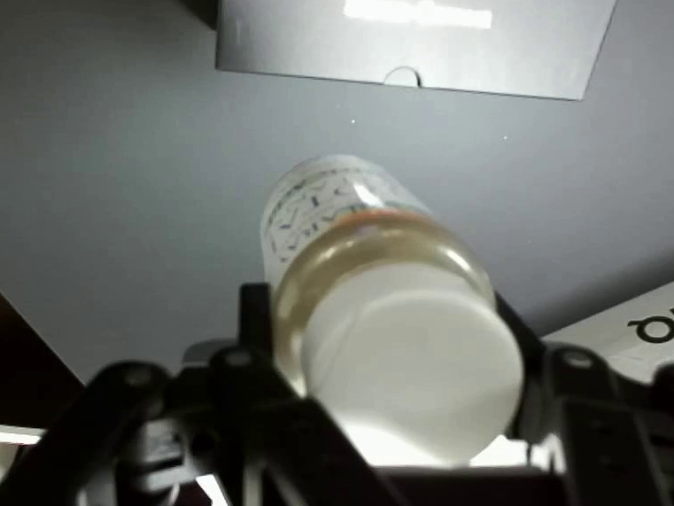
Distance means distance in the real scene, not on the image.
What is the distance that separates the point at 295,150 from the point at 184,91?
0.089 meters

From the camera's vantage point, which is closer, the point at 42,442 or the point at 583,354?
the point at 42,442

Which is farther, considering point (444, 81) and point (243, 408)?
point (444, 81)

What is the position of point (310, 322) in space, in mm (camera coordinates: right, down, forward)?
(-6, 15, 144)

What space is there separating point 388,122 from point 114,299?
0.254 m

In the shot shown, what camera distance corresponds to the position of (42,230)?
468mm

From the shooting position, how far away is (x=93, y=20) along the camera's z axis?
15.75 inches

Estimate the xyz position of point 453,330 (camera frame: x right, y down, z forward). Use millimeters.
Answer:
(23, 16, 137)

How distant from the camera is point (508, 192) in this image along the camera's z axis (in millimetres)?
518

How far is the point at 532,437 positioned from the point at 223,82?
14.04 inches

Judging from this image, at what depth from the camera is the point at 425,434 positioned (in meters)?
0.141

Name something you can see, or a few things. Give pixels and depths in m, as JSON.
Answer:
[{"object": "bottle", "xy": [378, 237], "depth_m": 0.154}]

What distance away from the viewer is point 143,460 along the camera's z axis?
10.8 centimetres

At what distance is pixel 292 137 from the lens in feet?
1.523

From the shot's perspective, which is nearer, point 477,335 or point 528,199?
point 477,335

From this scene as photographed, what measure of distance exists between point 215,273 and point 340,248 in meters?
0.371

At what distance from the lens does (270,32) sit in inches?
12.87

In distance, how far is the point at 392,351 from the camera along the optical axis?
136 millimetres
